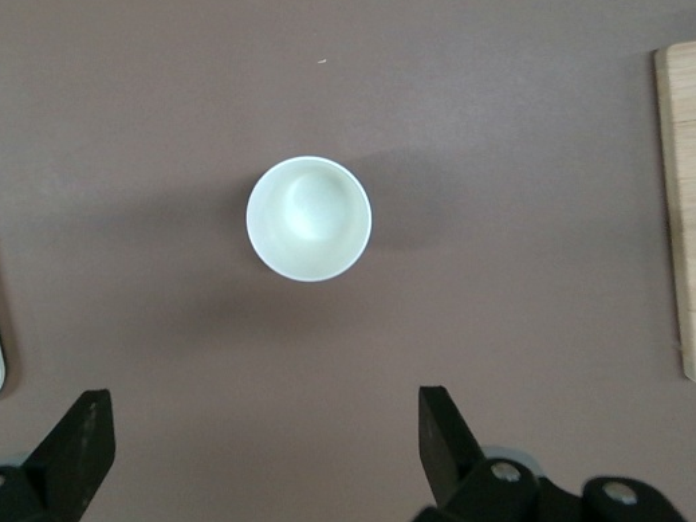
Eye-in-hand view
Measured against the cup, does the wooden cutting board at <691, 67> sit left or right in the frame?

right

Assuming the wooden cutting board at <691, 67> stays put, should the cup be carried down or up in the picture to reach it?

up

